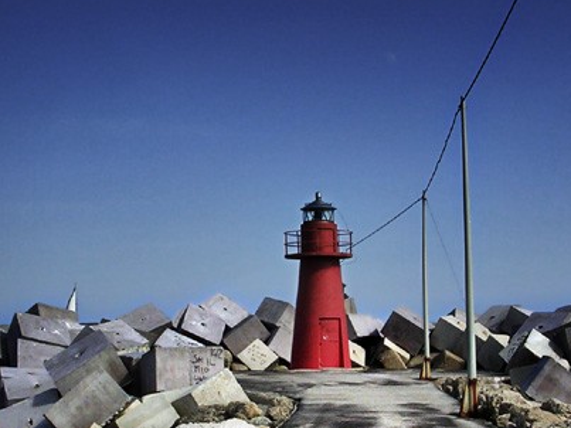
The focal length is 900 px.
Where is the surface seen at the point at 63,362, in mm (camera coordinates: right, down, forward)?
(-4350, 2908, 17538)

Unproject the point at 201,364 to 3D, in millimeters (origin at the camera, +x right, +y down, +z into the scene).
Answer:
(-1521, 2756, 16262)

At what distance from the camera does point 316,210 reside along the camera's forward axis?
72.9 ft

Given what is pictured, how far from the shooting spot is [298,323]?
866 inches

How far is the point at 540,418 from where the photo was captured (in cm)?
920

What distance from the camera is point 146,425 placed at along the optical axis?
12808mm

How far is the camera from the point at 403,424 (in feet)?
33.8

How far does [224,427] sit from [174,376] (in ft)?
20.9

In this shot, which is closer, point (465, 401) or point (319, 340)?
point (465, 401)

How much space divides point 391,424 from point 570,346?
8939 millimetres

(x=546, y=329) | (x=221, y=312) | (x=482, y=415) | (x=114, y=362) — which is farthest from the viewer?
(x=221, y=312)

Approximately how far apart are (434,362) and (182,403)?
10773mm

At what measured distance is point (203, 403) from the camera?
1238 cm

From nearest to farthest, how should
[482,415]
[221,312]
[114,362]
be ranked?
[482,415] < [114,362] < [221,312]

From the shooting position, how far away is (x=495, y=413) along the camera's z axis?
35.3 ft

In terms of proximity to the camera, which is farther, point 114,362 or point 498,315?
point 498,315

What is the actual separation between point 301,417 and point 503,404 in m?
2.52

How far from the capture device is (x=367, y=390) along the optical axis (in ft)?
49.1

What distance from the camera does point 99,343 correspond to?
16849 mm

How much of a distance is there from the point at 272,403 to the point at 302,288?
9174mm

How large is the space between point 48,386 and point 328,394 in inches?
227

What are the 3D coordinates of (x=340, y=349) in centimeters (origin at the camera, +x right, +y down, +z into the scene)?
(136, 335, 2198)
